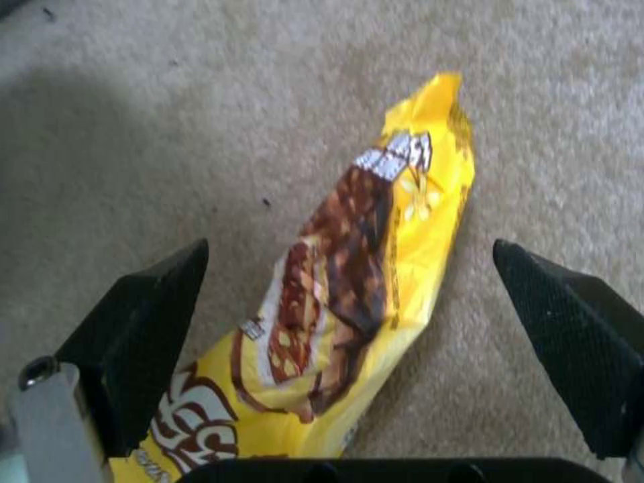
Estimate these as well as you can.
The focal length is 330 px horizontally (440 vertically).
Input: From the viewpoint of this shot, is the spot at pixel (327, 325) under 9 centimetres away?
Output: No.
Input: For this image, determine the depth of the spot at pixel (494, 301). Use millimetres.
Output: ~158 millimetres.
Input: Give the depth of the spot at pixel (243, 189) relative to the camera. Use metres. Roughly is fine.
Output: ~0.20 metres.
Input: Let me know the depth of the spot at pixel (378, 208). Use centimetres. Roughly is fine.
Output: ~14 centimetres.
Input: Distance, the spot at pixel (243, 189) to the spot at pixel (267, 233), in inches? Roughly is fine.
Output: ~1 inch.
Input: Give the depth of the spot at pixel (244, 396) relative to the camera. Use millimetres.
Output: ~101 millimetres.
